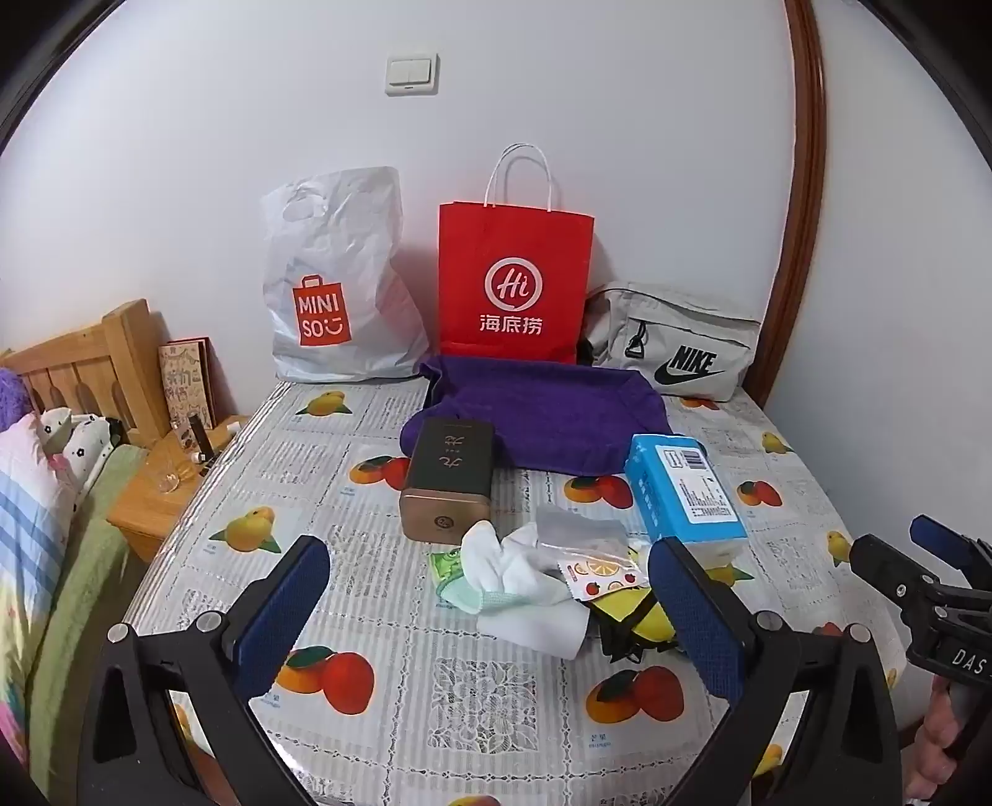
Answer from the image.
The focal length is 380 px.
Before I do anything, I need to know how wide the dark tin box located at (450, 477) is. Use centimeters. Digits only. 7.5
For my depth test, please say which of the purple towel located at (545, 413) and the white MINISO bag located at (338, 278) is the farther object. purple towel
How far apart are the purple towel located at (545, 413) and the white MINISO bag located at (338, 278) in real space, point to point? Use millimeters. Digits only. 339
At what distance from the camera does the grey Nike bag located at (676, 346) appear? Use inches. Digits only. 22.4
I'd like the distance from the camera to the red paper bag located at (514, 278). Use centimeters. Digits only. 53.1
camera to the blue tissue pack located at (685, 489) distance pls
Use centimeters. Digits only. 34.6
